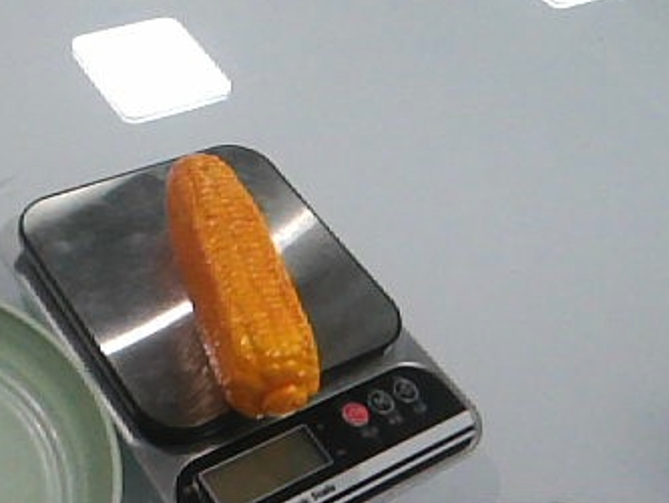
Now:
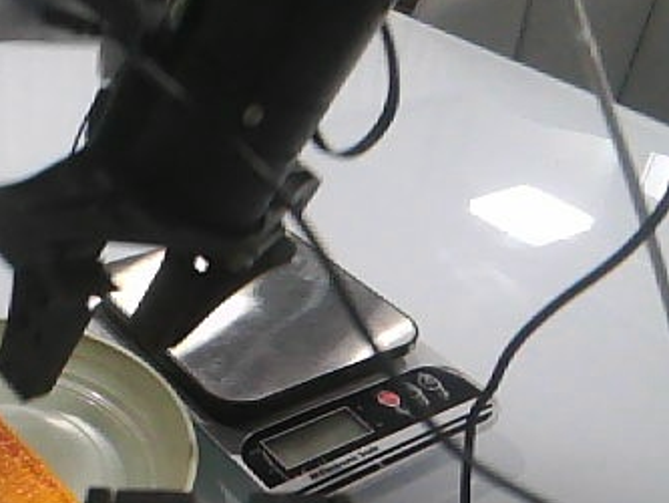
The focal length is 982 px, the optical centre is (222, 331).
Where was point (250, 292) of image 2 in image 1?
hidden
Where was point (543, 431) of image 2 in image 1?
[526, 444]
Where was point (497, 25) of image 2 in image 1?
out of view
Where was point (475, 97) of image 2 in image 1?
out of view
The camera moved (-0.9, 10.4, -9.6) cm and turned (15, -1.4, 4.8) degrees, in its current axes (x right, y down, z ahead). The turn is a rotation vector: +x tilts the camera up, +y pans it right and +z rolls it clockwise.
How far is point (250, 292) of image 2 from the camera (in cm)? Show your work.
Match in image 1: hidden, so can't triangulate
Estimated depth ≈ 53.9 cm
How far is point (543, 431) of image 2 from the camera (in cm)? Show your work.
Match in image 1: (526, 444)
Lens distortion: small
Corrected for the turn = (526, 444) rotated by (-15, 1.4, -4.8) degrees = (594, 691)
Disparity in y = 691 − 431 = 260 px
Pixels from centre = 691 − 331 = 360 px
Depth = (focal length × move down − pixels from centre × move ahead) ÷ disparity = (982 × 10.4 − 360 × (-9.6)) ÷ 260 = (10212.8 − (-3456)) ÷ 260 = 13668.8 ÷ 260 = 52.6 cm
